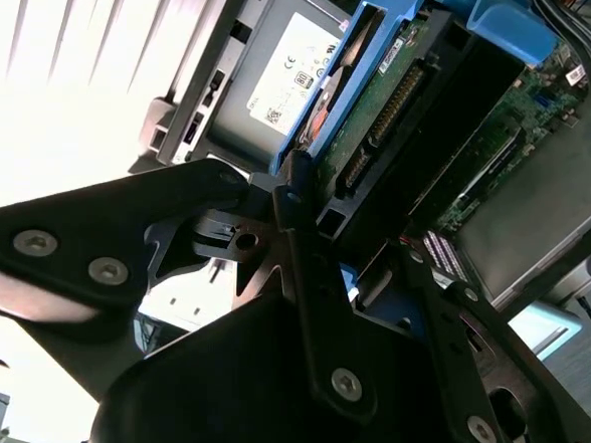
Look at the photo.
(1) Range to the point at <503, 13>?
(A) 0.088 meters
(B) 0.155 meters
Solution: (A)
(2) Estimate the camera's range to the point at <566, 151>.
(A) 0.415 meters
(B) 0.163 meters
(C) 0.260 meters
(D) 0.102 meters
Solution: (A)
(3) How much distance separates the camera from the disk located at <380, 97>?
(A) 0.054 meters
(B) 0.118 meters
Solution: (B)
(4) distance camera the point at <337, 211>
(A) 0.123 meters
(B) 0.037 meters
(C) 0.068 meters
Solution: (A)
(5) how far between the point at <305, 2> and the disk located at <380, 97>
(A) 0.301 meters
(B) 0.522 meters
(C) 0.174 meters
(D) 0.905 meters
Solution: (C)
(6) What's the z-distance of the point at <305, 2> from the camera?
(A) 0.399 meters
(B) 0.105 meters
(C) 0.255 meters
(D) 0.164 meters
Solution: (C)
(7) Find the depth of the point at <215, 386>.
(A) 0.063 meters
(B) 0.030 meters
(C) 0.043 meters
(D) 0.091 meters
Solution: (A)
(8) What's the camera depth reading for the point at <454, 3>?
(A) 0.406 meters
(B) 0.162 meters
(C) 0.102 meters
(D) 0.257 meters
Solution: (C)
